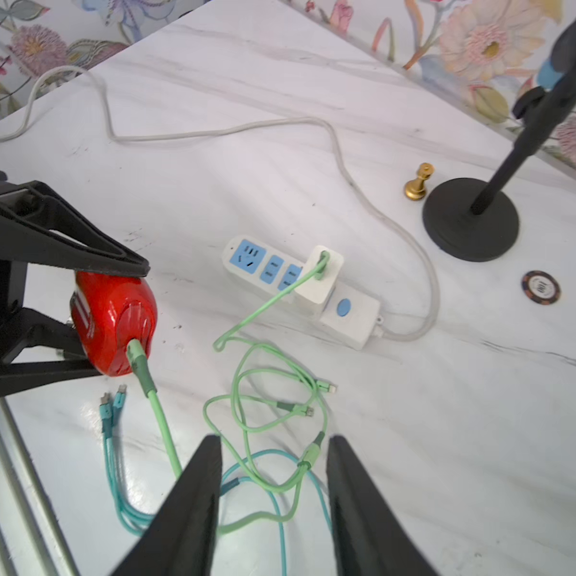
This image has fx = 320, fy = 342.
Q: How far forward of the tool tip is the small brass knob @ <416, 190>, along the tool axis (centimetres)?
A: 36.7 cm ahead.
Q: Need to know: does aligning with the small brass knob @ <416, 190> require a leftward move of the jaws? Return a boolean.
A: false
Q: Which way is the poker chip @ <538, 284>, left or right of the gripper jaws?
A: Right, I think.
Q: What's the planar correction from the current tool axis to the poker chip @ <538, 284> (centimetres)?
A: It's 30.8 cm to the right and 8.9 cm down in the gripper's frame.
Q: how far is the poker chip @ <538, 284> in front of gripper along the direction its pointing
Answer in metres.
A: The poker chip @ <538, 284>: 0.273 m.
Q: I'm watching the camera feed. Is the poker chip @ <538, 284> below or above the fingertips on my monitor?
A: The poker chip @ <538, 284> appears above the fingertips in the image.
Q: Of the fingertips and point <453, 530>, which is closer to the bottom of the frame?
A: Point <453, 530> is nearer the bottom of the frame than the fingertips.
